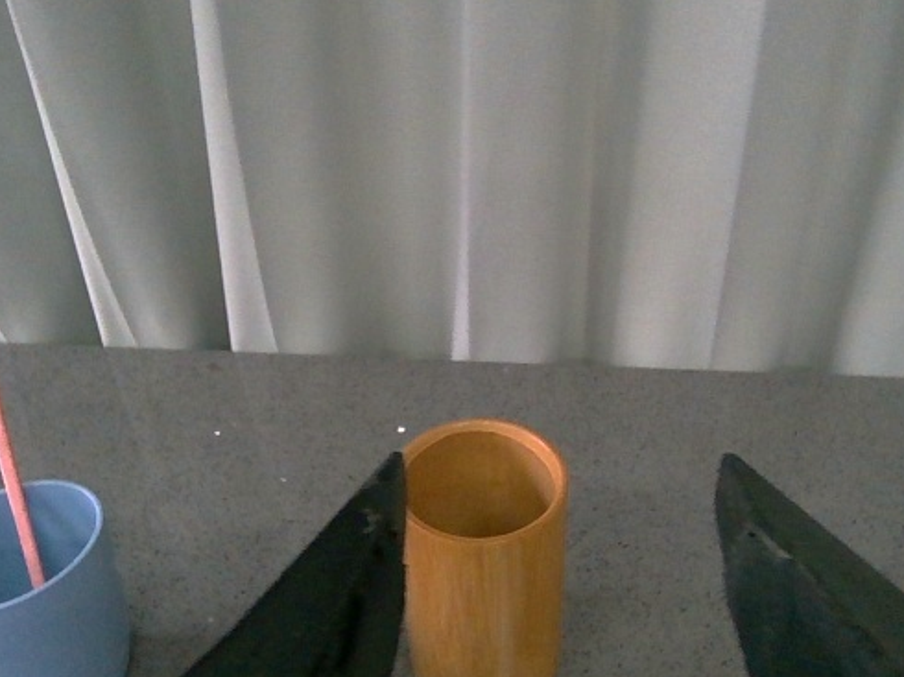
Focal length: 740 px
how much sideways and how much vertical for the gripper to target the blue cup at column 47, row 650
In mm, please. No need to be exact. 207 to the left / 228 down
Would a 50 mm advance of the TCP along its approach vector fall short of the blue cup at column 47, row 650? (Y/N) Y
